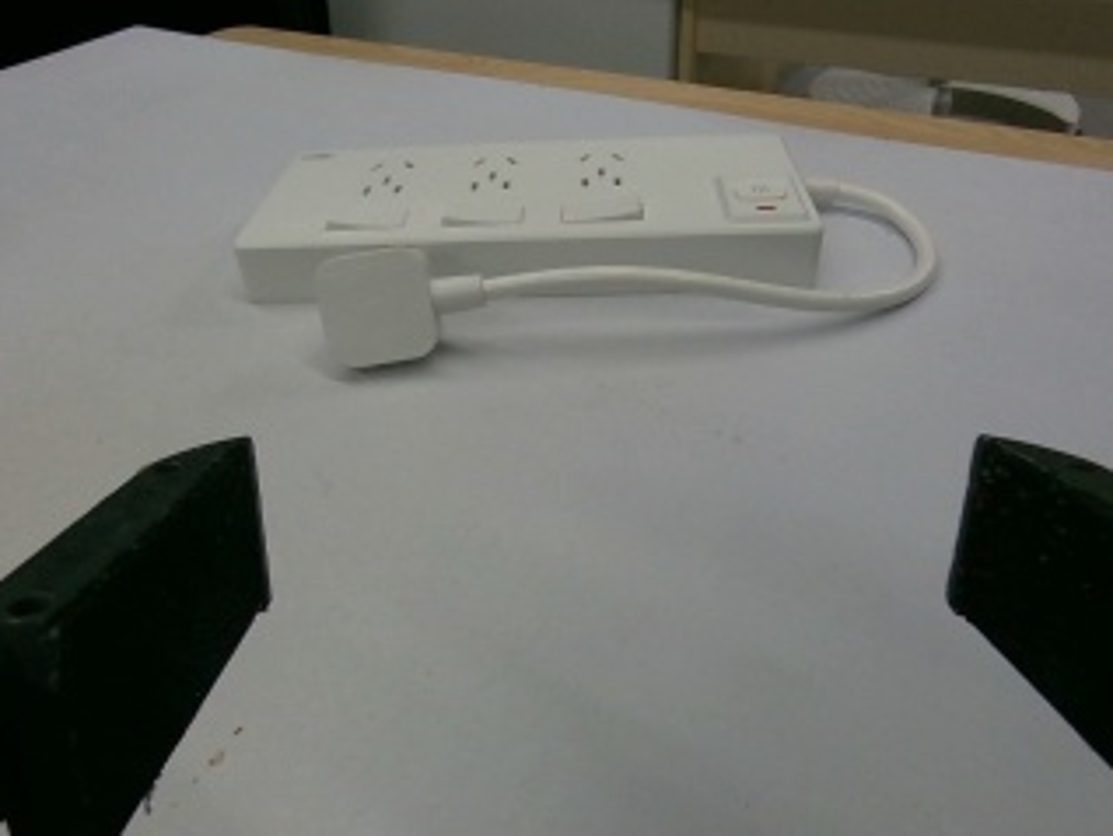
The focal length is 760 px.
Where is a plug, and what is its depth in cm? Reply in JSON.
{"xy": [383, 302], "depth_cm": 24.3}
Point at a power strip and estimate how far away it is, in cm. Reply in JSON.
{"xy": [670, 201], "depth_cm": 28.1}
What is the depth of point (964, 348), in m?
0.245
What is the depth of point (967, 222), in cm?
30.6
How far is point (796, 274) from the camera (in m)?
0.272
